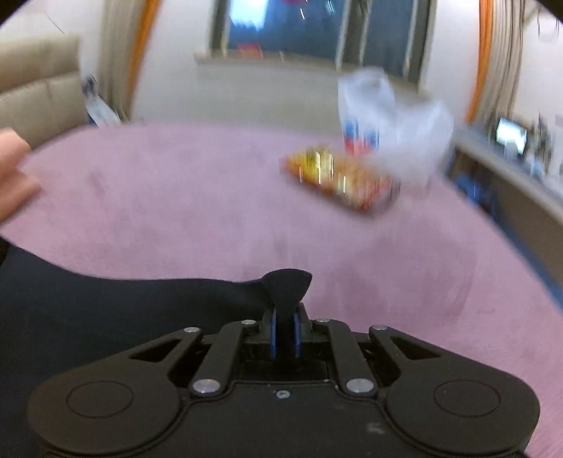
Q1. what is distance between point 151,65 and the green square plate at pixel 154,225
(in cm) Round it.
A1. Not in the image.

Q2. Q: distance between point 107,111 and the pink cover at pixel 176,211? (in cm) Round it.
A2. 165 cm.

